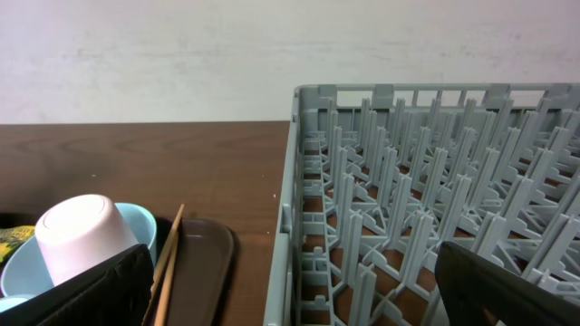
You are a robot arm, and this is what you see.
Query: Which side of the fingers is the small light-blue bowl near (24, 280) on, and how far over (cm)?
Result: Looks like 22.8 cm to the left.
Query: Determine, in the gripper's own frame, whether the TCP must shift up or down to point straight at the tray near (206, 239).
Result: Go down.
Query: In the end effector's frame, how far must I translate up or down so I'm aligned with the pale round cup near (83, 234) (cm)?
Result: You'd move 7.4 cm down.
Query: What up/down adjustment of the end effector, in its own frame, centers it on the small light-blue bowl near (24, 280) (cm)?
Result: Go 12.7 cm down.
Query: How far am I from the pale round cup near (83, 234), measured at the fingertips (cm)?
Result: Around 20.6 cm, I'd say.
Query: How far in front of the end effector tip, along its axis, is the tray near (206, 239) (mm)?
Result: Still 192 mm.
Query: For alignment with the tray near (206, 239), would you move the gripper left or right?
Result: Left, as far as I can tell.
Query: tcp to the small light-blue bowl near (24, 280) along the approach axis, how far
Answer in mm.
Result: I'd say 113 mm.
